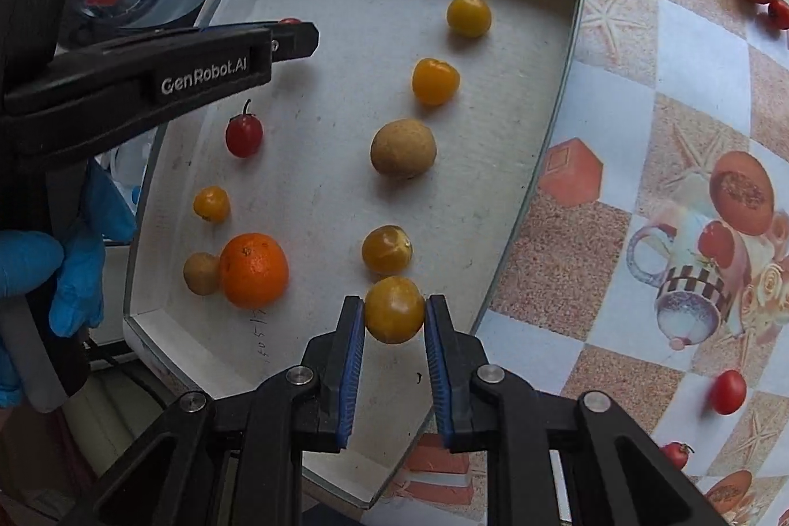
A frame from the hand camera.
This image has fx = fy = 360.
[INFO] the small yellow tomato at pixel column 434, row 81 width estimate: 0.8 inches
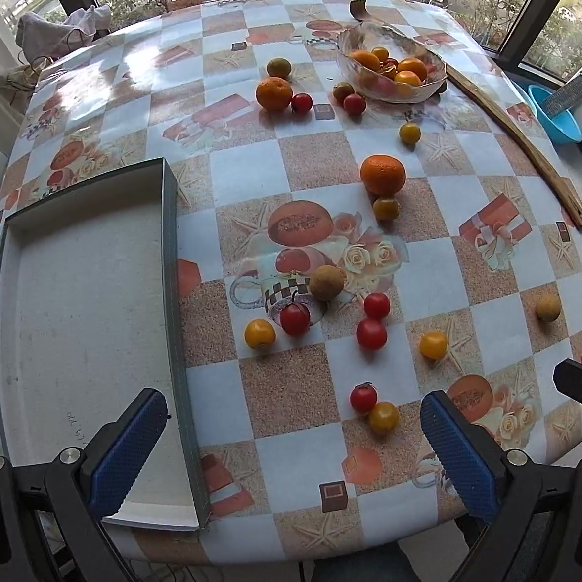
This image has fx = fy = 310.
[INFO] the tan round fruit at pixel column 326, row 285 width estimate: 1.0 inches
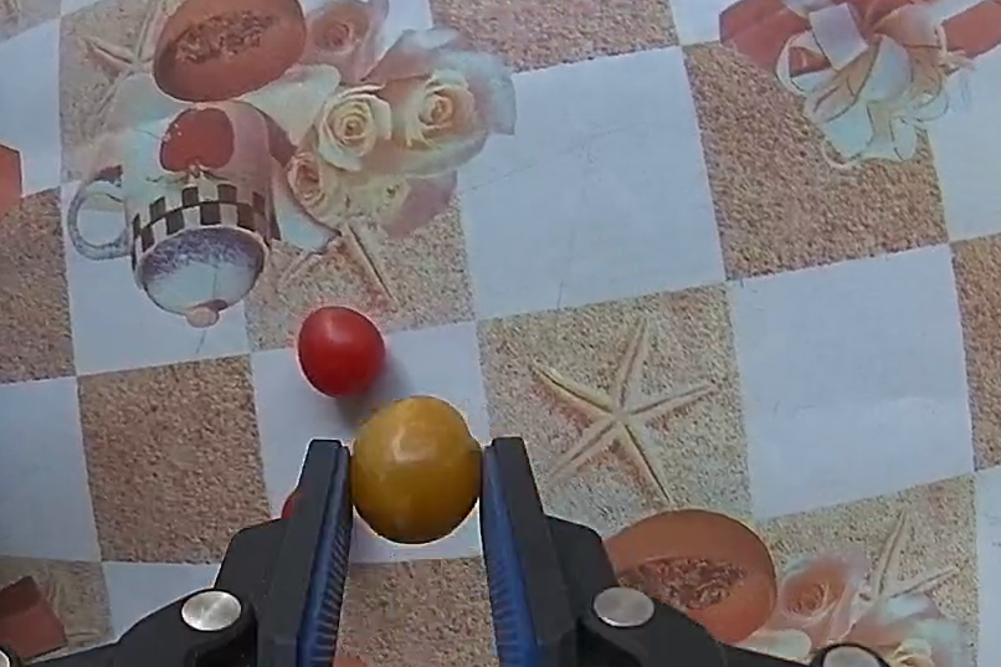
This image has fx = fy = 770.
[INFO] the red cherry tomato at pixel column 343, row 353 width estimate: 0.9 inches
